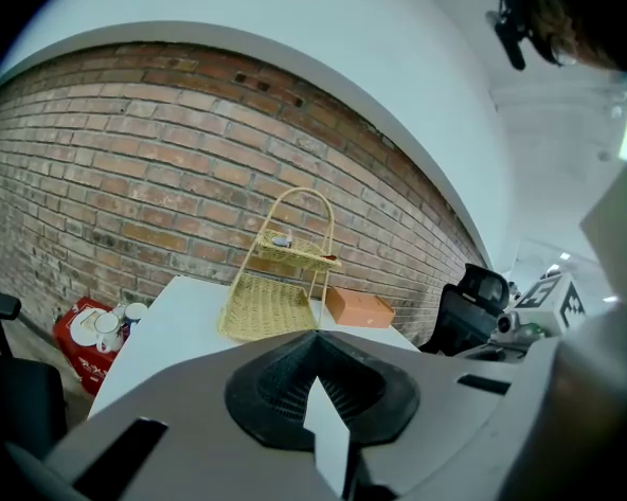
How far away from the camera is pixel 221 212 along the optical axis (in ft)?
1.36

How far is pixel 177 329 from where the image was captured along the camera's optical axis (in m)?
0.24

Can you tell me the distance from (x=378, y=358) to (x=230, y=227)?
47.9 centimetres

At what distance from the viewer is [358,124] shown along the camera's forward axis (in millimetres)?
480

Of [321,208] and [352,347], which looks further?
[321,208]

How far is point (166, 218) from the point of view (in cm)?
35.6

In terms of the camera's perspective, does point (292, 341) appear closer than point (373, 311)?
Yes

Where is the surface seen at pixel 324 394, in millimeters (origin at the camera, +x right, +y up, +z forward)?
(21, -268, 235)

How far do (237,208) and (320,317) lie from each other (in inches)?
14.75

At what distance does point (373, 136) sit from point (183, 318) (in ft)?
2.66

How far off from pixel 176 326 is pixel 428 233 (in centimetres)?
110.5

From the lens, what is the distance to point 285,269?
0.53 m

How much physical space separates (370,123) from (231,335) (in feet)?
2.51

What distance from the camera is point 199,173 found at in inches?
14.24

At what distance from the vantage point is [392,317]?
0.56 meters

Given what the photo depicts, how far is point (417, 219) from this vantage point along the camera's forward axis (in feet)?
2.37

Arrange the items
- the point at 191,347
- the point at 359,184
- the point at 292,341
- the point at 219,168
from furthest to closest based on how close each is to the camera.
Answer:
the point at 359,184 > the point at 219,168 > the point at 191,347 > the point at 292,341

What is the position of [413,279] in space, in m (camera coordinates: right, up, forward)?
(0.590, -0.167, 0.844)

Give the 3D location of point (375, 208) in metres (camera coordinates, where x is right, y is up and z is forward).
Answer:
(0.247, 0.170, 0.604)

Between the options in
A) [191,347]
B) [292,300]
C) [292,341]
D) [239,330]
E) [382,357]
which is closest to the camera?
[382,357]

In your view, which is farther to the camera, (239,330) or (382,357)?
(239,330)

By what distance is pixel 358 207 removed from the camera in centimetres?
57.3

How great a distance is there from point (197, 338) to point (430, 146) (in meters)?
0.89
